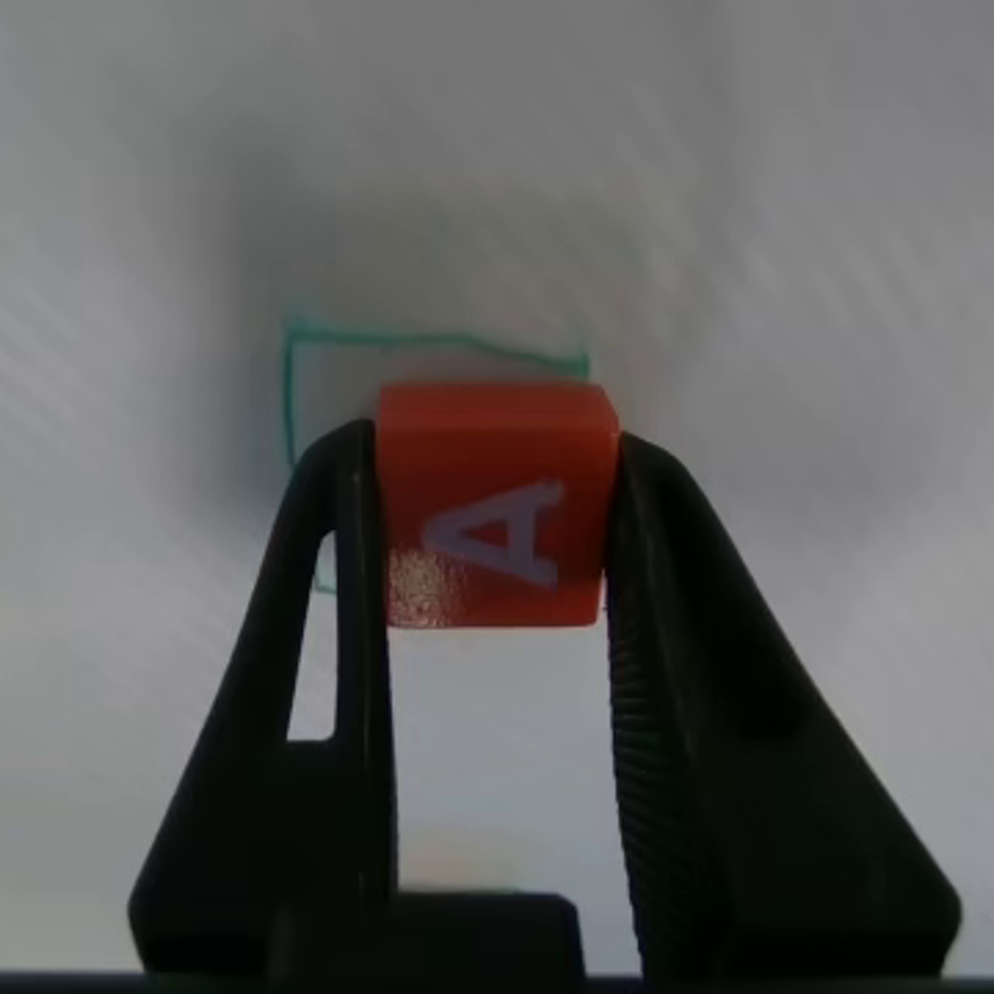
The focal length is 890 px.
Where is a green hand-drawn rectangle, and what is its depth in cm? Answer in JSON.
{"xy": [302, 360], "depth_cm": 11.8}
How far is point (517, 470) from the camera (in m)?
0.107
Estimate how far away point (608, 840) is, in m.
0.165
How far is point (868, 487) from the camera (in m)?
0.127
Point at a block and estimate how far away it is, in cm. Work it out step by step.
Position in the image: (495, 512)
Opposite edges: (498, 382), (498, 625)
Span in the image = 625 - 382 = 243 px
Actual span: about 3.2 cm
Depth = focal length * actual span / span in the image = 890 * 3.2 / 243 = 11.7 cm
